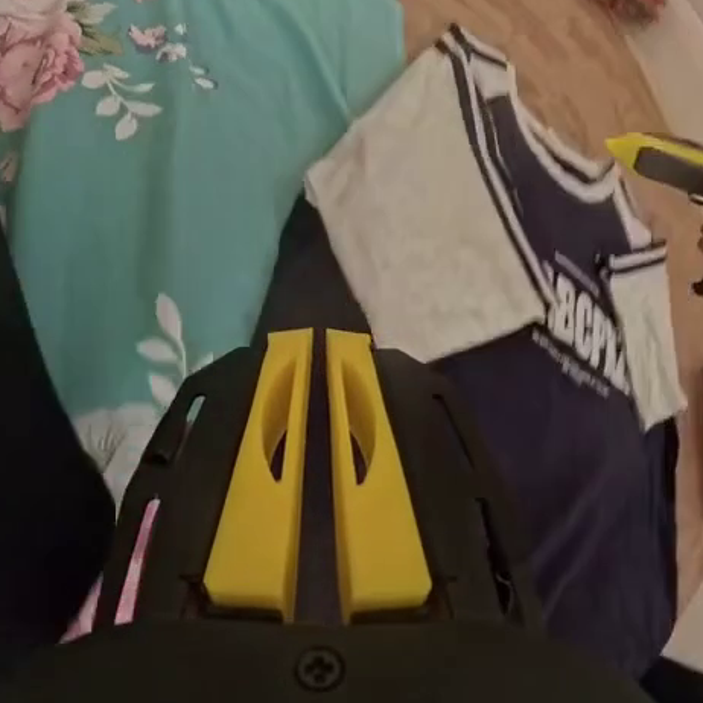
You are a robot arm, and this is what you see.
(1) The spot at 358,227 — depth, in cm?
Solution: 24.8
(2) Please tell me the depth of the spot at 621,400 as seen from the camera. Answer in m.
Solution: 0.389
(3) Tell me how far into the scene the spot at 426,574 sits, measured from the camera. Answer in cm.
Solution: 6.6
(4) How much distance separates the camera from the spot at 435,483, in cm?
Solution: 8.0
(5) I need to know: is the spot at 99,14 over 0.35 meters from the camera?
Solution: no
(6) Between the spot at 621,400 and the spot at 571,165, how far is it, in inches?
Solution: 10.5
